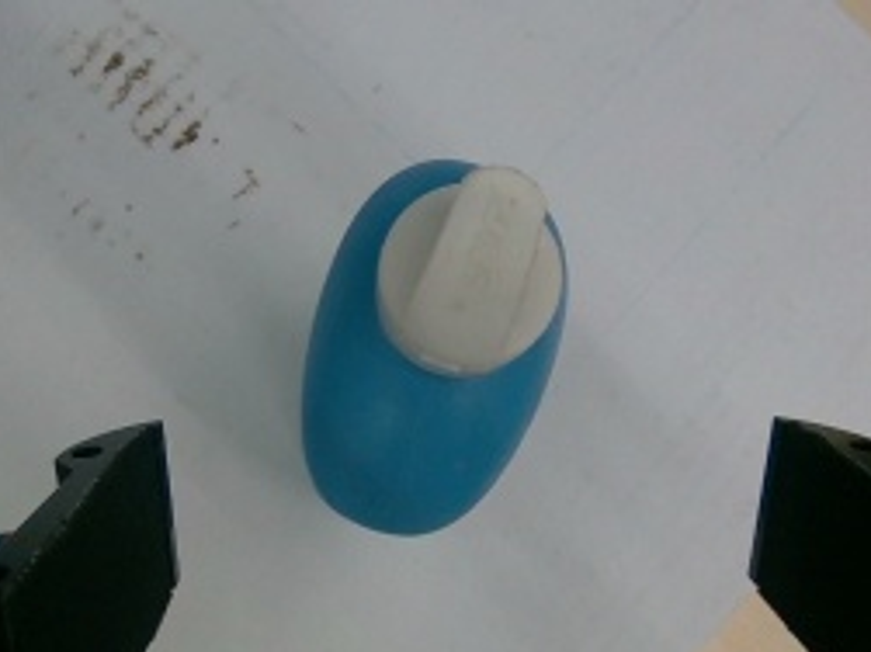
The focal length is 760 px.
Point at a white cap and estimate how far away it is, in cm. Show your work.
Position in the image: (470, 254)
Endpoints: (382, 321), (552, 236)
Apparent size = √((552 − 382)² + (321 − 236)²) = 190 px
True size ≈ 3.2 cm
Depth = focal length × true size / apparent size = 760 × 3.2 / 190 = 12.8 cm
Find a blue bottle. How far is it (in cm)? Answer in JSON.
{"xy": [438, 320], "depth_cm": 12.7}
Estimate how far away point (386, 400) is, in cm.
14.6
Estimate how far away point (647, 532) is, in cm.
32.4
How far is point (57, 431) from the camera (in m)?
0.308
